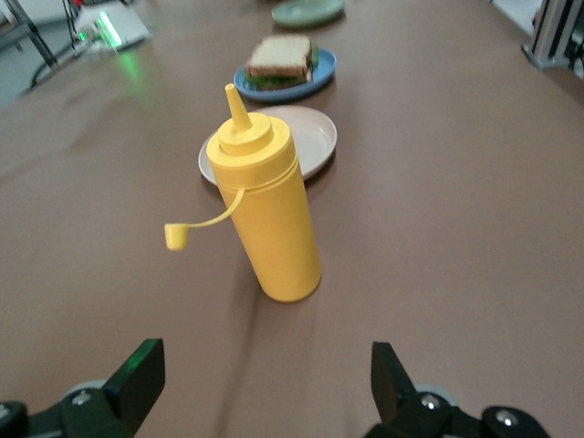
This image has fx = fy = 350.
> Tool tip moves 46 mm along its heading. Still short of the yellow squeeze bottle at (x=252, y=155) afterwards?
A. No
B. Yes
B
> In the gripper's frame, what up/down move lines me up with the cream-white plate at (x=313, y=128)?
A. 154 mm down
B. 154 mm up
B
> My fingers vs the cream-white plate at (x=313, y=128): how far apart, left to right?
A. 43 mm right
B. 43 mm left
A
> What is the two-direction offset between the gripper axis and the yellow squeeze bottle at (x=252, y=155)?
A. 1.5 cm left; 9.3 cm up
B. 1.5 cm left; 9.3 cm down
A
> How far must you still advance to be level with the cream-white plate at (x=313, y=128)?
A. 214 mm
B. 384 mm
B
